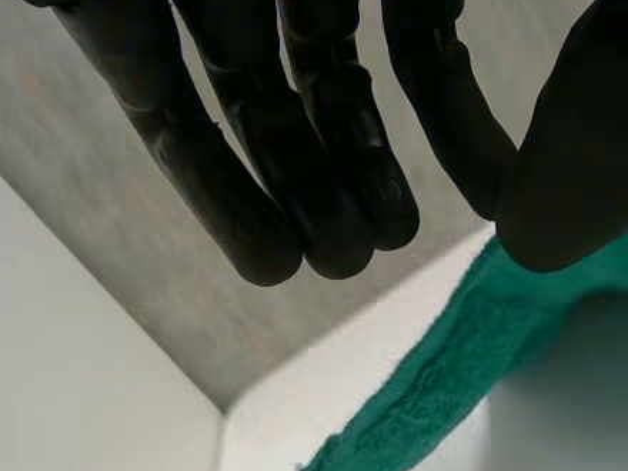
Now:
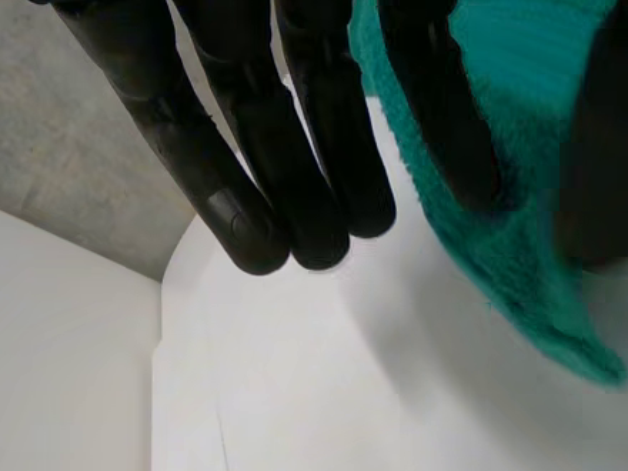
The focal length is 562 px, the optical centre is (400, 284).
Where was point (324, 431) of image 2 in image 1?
out of view
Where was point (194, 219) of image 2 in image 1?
[270, 373]
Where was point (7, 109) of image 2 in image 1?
[175, 251]
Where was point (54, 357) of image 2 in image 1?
out of view
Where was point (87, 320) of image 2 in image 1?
[167, 444]
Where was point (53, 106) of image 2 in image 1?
[208, 259]
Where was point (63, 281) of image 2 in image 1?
[159, 401]
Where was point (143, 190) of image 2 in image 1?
[241, 338]
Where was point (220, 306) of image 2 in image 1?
out of view
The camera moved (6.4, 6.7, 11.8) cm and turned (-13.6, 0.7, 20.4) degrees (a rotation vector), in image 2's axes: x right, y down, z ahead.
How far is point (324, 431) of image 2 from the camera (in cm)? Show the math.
In image 1: out of view, so can't triangulate
Depth by eye ≈ 20.9 cm
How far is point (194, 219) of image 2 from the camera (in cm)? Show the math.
In image 1: (270, 373)
Lens distortion: small
Corrected for the turn = (270, 373) rotated by (13.6, -0.7, -20.4) degrees = (281, 282)
Parallax in x = 281 − 194 = 87 px
Pixels from centre = 281 − 400 = -119 px
Depth = (focal length × move right − pixels from centre × move ahead) / parallax = (562 × 6.4 − (-119) × 11.8) / 87 = (3596.8 − (-1404.2)) / 87 = 5001 / 87 = 57.5 cm
